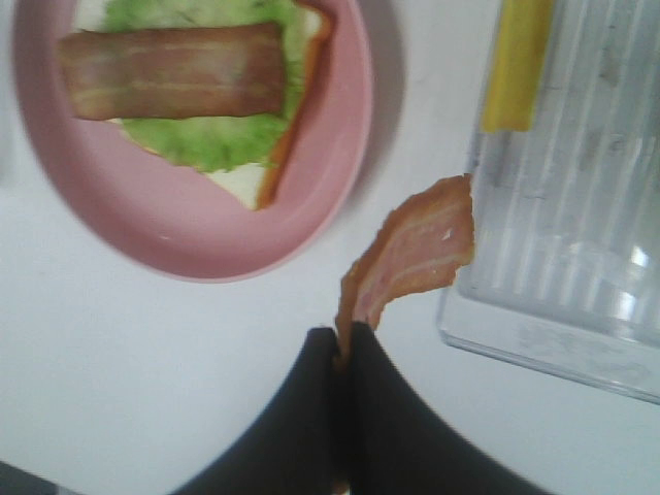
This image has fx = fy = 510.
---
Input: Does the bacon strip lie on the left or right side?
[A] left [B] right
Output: A
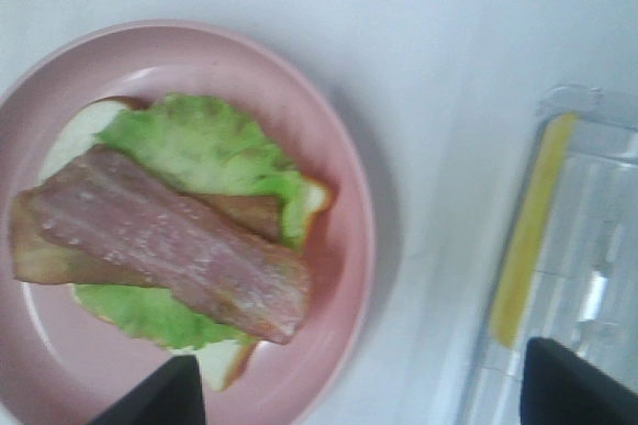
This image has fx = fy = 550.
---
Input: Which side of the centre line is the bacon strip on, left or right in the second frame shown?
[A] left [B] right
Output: A
